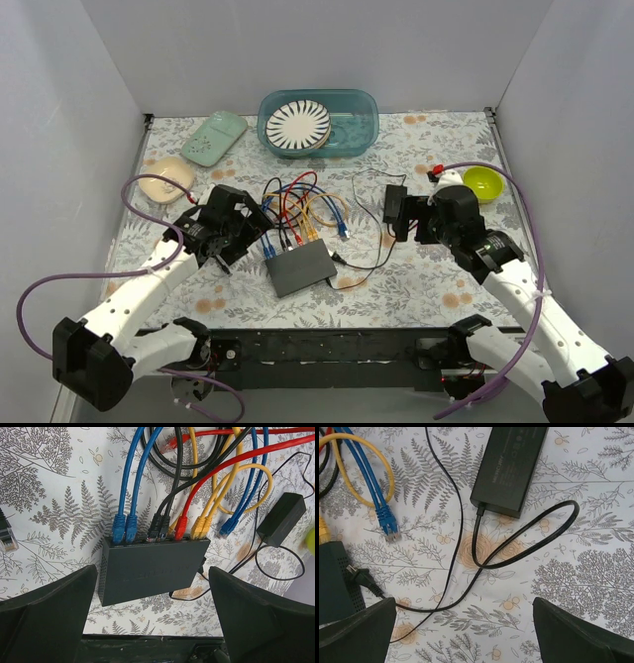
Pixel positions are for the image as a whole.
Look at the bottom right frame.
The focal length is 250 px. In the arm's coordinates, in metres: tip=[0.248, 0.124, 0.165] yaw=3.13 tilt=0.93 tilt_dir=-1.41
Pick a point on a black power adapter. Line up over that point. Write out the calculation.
Black power adapter: pixel (509, 461)
Spot straight below the gripper: (493, 593)
Gap right in the picture ≈ 0.022 m
Gap up in the picture ≈ 0.143 m
Picture right, in the arm's axes = (cos(yaw), sin(yaw)) = (cos(3.13), sin(3.13)) = (-1.000, 0.012)
Picture up, in the arm's axes = (-sin(yaw), cos(yaw)) = (-0.012, -1.000)
Move = gap right × picture right + gap up × picture up = 0.022 × (-1.000, 0.012) + 0.143 × (-0.012, -1.000) = (-0.024, -0.143) m
Goal = tip + move = (0.248, 0.124) + (-0.024, -0.143) = (0.224, -0.019) m
Length of the move = √((-0.024)² + (-0.143)²) = 0.145 m
Already lined up (within 0.02 m)? 0.145 ≥ 0.02, so no
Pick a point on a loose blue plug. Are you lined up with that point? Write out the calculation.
Loose blue plug: pixel (387, 522)
Spot straight below the gripper: (493, 593)
Gap right in the picture ≈ -0.130 m
Gap up in the picture ≈ 0.087 m
Picture right, in the arm's axes = (cos(yaw), sin(yaw)) = (cos(3.13), sin(3.13)) = (-1.000, 0.012)
Picture up, in the arm's axes = (-sin(yaw), cos(yaw)) = (-0.012, -1.000)
Move = gap right × picture right + gap up × picture up = -0.130 × (-1.000, 0.012) + 0.087 × (-0.012, -1.000) = (0.129, -0.089) m
Goal = tip + move = (0.248, 0.124) + (0.129, -0.089) = (0.377, 0.035) m
Length of the move = √(0.129² + (-0.089)²) = 0.157 m
Lined up (within 0.02 m)? 0.157 ≥ 0.02, so no
